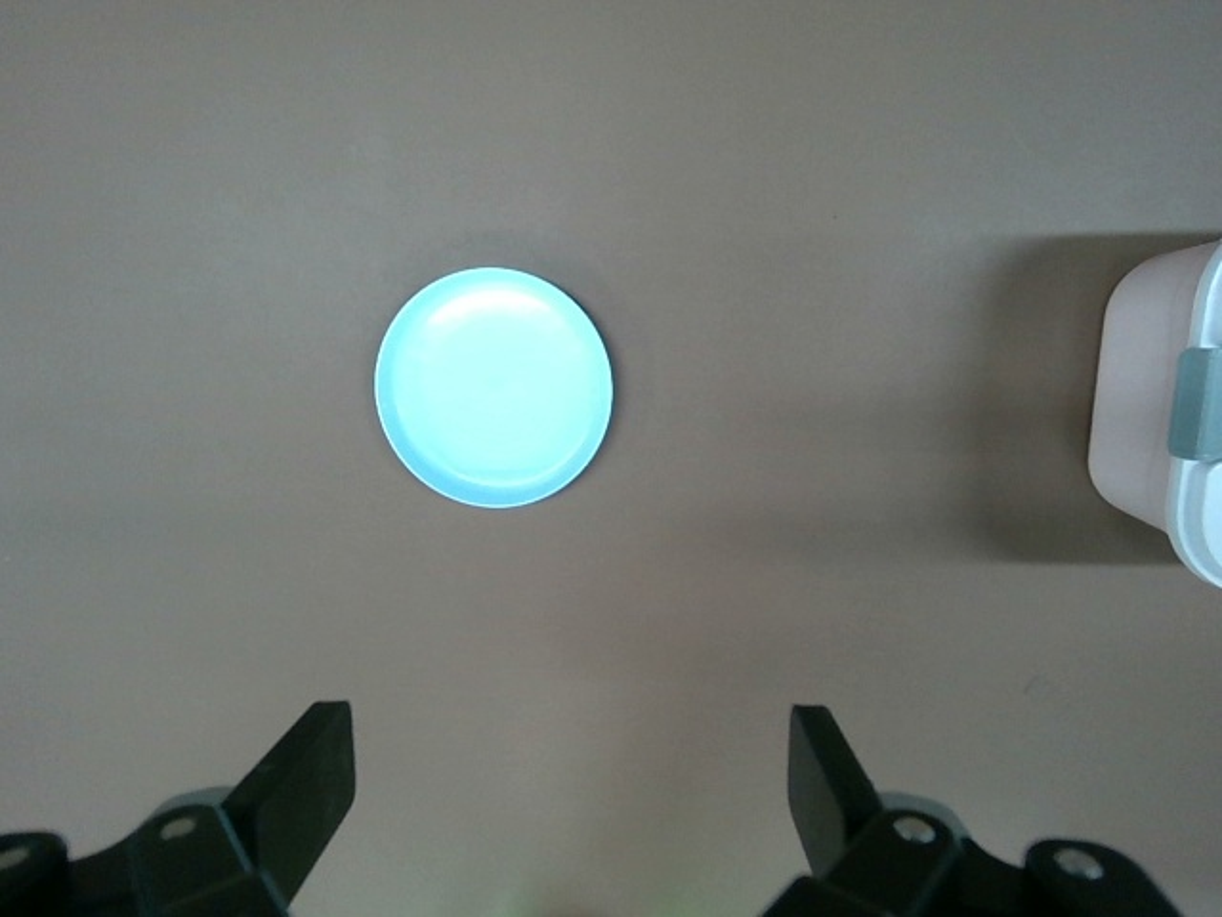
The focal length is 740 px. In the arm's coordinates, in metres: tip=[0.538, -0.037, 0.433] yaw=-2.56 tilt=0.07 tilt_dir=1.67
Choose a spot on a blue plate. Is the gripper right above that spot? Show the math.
Blue plate: pixel (493, 367)
Going straight down, the gripper lands at: (622, 461)
Error right in the image ≈ -0.100 m
Error up in the image ≈ 0.076 m
Image right, in the arm's axes = (cos(yaw), sin(yaw)) = (cos(-2.56), sin(-2.56)) = (-0.836, -0.549)
Image up, in the arm's axes = (-sin(yaw), cos(yaw)) = (0.549, -0.836)
Move = error right · image right + error up · image up = -0.100 · (-0.836, -0.549) + 0.076 · (0.549, -0.836) = (0.125, -0.009) m
Target = tip + move = (0.538, -0.037) + (0.125, -0.009) = (0.663, -0.046) m
Distance to move = √(0.125² + (-0.009)²) = 0.125 m
Lined up (within 0.02 m)? 0.125 ≥ 0.02, so no
